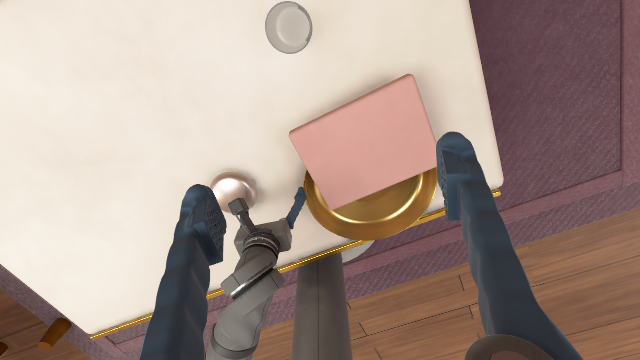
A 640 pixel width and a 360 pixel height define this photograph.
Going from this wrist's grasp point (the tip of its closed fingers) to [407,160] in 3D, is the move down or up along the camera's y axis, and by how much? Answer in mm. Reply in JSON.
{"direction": "up", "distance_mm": 41}

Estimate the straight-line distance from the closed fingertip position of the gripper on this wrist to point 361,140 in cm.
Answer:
44.0

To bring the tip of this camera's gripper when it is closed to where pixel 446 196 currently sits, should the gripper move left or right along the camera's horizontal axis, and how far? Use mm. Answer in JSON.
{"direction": "right", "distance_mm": 55}

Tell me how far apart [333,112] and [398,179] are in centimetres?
19.9

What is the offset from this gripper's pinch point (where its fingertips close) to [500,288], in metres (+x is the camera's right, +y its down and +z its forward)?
(0.045, 0.027, -0.097)

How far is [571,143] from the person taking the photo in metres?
1.172

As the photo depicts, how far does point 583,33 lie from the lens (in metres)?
0.995

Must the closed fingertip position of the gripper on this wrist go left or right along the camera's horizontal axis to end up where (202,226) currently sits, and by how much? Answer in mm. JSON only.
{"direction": "left", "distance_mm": 57}

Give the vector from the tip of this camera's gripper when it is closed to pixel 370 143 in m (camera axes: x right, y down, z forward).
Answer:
(0.097, -0.074, 0.428)

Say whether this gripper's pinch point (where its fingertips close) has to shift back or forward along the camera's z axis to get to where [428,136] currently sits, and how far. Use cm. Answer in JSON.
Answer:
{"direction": "forward", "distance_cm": 42.3}

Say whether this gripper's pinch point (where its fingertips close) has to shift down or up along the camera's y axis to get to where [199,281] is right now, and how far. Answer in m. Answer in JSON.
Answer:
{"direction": "down", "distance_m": 0.040}

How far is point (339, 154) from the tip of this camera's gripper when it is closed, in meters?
0.443

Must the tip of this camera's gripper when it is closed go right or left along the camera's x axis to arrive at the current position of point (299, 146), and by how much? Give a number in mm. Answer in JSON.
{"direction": "left", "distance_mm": 43}

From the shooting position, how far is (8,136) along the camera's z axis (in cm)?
68.0

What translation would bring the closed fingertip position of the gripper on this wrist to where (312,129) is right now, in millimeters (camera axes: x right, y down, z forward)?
(-17, -99, 414)

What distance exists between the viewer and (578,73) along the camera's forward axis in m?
1.052

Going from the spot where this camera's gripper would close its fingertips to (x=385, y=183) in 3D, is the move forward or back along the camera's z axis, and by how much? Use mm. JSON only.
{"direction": "forward", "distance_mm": 470}

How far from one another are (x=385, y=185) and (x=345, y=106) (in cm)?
19.0

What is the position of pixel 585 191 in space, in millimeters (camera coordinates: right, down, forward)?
(1097, 48, 1263)

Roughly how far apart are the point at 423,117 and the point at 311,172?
0.800ft
